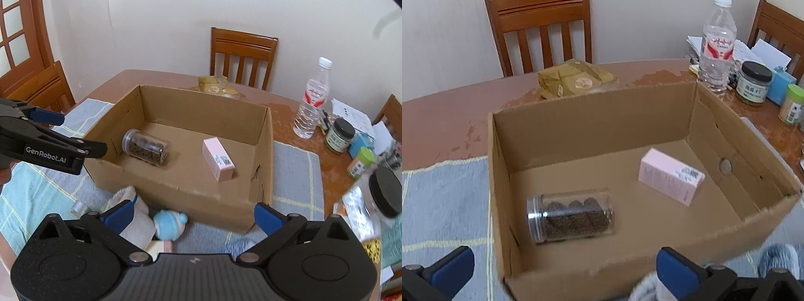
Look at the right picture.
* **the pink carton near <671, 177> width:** 4.6 centimetres
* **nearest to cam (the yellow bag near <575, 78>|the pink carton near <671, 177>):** the pink carton
